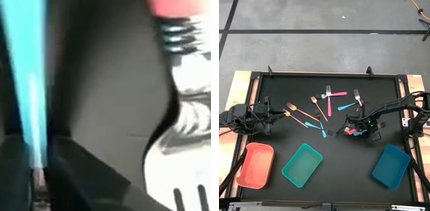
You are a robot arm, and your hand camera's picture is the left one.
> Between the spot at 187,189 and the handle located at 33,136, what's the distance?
4.4 cm
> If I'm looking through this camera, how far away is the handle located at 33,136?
9.8 cm
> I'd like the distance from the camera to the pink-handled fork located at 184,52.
9.3 cm
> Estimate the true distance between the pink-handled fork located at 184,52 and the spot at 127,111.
2.0 cm
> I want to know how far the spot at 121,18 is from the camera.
9.0 cm
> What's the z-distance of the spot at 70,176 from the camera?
8.2 cm
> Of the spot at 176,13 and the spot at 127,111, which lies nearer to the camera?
the spot at 176,13
